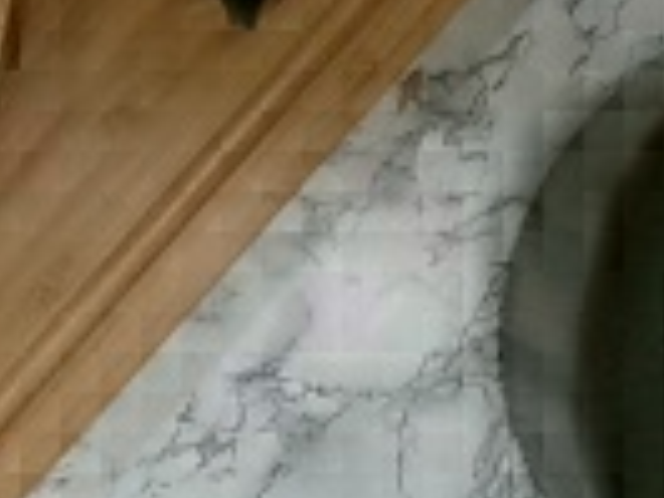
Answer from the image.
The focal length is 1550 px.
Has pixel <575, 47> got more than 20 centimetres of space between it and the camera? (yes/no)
yes
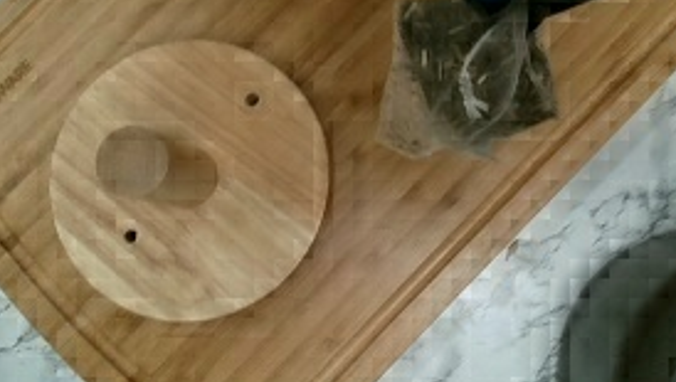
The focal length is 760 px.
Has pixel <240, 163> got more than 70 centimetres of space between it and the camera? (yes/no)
no
